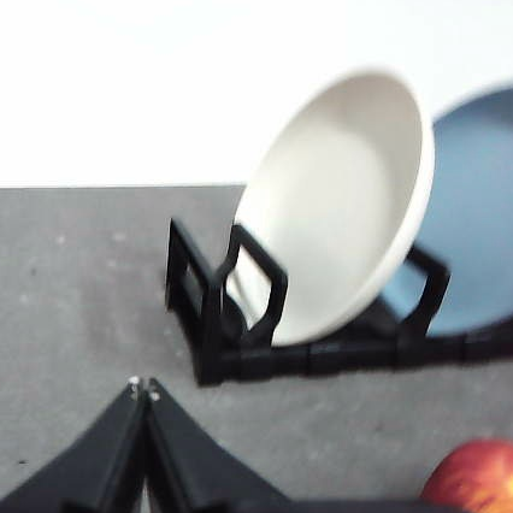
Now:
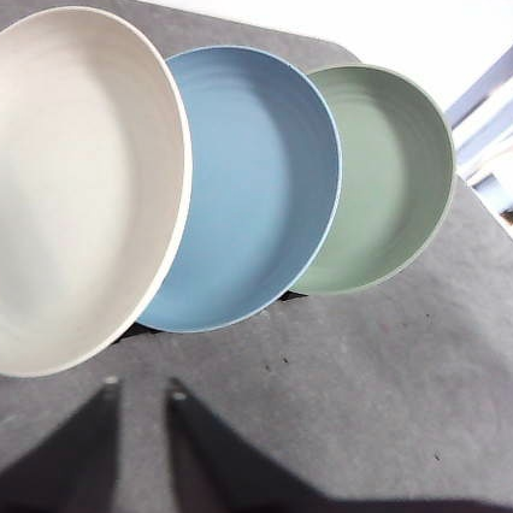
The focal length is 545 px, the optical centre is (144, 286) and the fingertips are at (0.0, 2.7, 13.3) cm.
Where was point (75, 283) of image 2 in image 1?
[350, 272]
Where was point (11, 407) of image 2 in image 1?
[319, 400]
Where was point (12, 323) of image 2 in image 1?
[309, 317]
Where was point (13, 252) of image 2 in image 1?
[303, 274]
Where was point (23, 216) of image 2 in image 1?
[308, 247]
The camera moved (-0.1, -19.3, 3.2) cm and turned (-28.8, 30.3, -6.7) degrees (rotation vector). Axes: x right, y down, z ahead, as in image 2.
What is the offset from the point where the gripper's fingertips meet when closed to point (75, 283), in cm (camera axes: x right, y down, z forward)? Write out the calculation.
Same point in image 1: (350, 272)
Lens distortion: small
With the camera's turn undone = (350, 272) rotated by (28.8, -30.3, 6.7) degrees = (72, -18)
Parallax in y = -18 - 283 = -301 px
Pixels from centre = -18 - 286 = -304 px
Depth = (focal length * move down - pixels from centre * move ahead) / parallax = (545 * (-19.3) - (-304) * 3.2) / (-301) = (-10518.5 - (-972.8)) / (-301) = -9545.7 / (-301) = 31.7 cm
Right of the camera = (x - centre x) * depth / focal length = (75 - 144) * 31.7 / 545 = -4.0 cm
Down from the camera = (y - centre y) * depth / focal length = (283 - 286) * 31.7 / 545 = -0.2 cm
From the fingertips = (right, down, depth) - fingertips = (-4.0, -0.2, 31.7) - (0.0, 2.7, 13.3) = (-4.0, -2.9, 18.4) cm
Would the fingertips close on that exact spot? no
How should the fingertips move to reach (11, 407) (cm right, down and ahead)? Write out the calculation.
Same point in image 1: (319, 400)
Lens distortion: small
With the camera's turn undone = (319, 400) rotated by (28.8, -30.3, 6.7) degrees = (20, 116)
Parallax in y = 116 - 407 = -291 px
Pixels from centre = 116 - 286 = -170 px
Depth = (focal length * move down - pixels from centre * move ahead) / parallax = (545 * (-19.3) - (-170) * 3.2) / (-291) = (-10518.5 - (-544)) / (-291) = -9974.5 / (-291) = 34.3 cm
Right of the camera = (x - centre x) * depth / focal length = (11 - 144) * 34.3 / 545 = -8.4 cm
Down from the camera = (y - centre y) * depth / focal length = (407 - 286) * 34.3 / 545 = 7.6 cm
From the fingertips = (right, down, depth) - fingertips = (-8.4, 7.6, 34.3) - (0.0, 2.7, 13.3) = (-8.4, 4.9, 21.0) cm
Would the fingertips close on that exact spot? no
